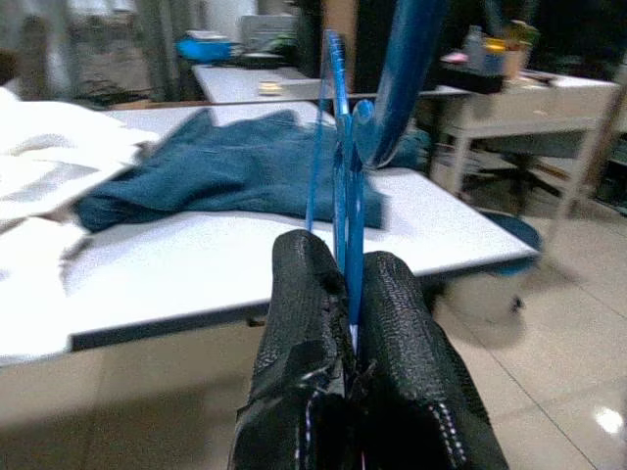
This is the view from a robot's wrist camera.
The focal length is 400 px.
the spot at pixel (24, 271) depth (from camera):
0.297 metres.
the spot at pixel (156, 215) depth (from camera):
0.399 metres.
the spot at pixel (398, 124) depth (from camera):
0.056 metres.
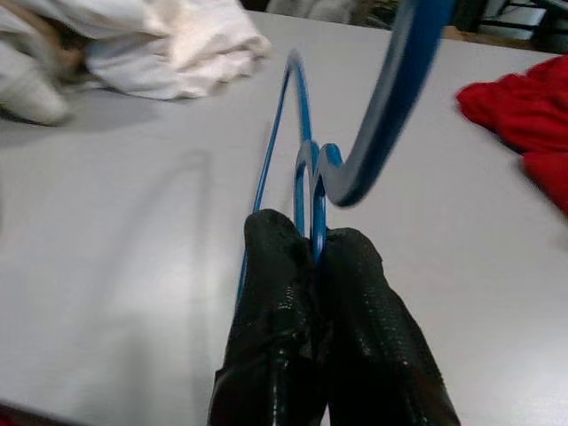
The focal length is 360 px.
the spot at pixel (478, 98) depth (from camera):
0.359 metres.
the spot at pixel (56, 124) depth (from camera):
0.270 metres.
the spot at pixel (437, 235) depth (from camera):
0.217 metres.
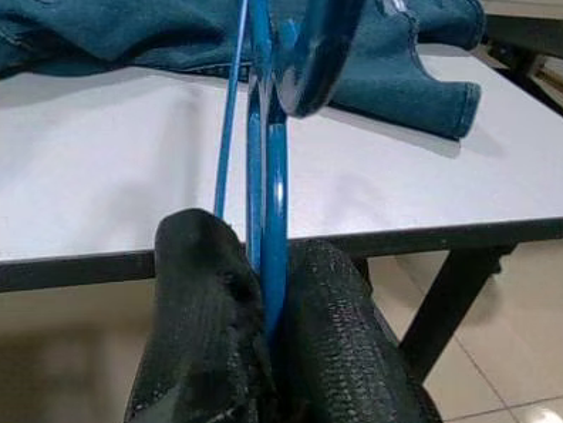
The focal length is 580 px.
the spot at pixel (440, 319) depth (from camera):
0.459 metres.
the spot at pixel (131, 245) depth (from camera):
0.220 metres.
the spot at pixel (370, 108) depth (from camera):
0.350 metres.
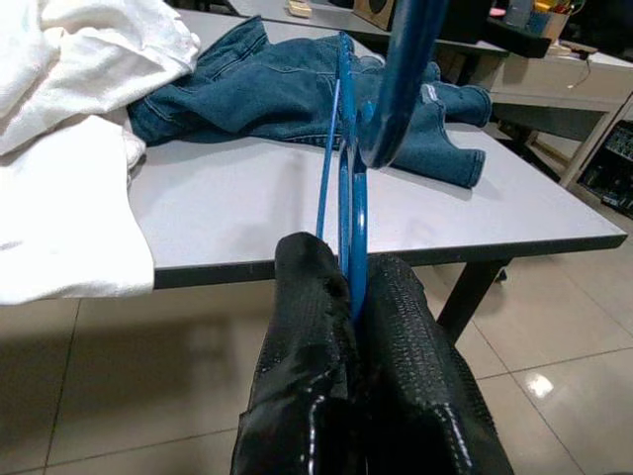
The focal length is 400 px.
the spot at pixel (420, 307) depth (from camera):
0.070 metres.
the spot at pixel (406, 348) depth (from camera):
0.061 metres.
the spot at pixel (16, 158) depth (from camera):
0.220 metres.
